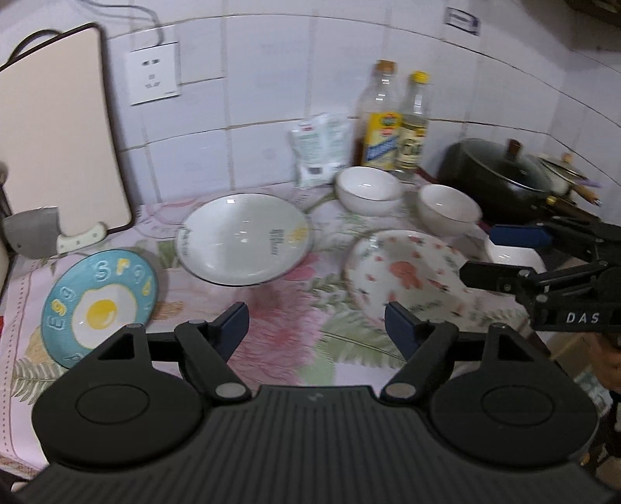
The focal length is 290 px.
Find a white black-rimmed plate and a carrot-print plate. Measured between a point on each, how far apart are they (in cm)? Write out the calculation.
White black-rimmed plate: at (245, 239), depth: about 43.5 cm
Carrot-print plate: at (408, 275), depth: about 40.4 cm
Difference across the image: about 24.6 cm
Depth difference = 43.5 - 40.4 = 3.1 cm
Distance = sqrt(difference across the image^2 + depth difference^2) = sqrt(24.6^2 + 3.1^2) = 24.8 cm
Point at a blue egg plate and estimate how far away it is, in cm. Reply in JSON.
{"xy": [99, 304], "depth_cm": 32.0}
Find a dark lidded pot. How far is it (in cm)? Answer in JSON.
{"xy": [501, 175], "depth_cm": 49.6}
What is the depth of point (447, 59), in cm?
51.8
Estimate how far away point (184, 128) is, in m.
0.439
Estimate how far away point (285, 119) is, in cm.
50.3
